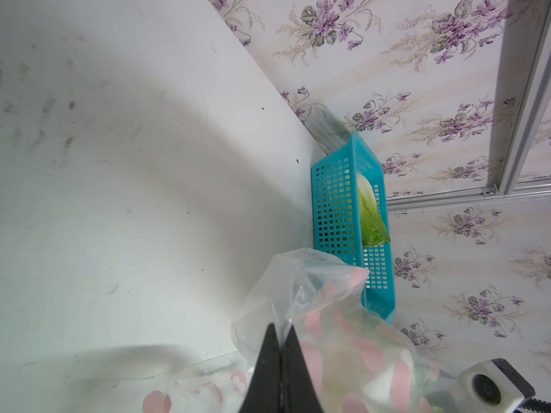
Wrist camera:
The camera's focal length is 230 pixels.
Q: Estimate how far the surface at (x=219, y=273) lies from the surface at (x=96, y=23) in the physical scene. No need to be exact.
A: 25 cm
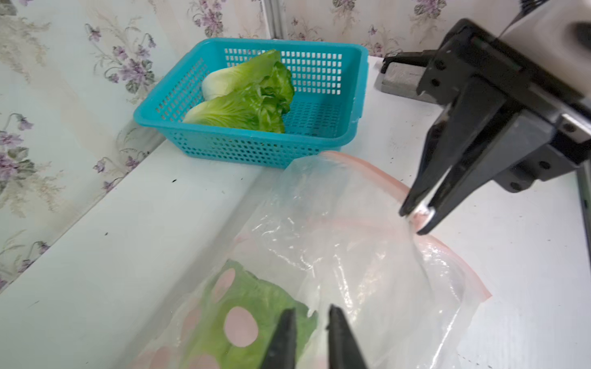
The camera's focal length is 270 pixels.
Q: Estimate how far the surface at (x=134, y=223) lies from the surface at (x=452, y=32) in the physical scene. No need to be exact.
A: 48 cm
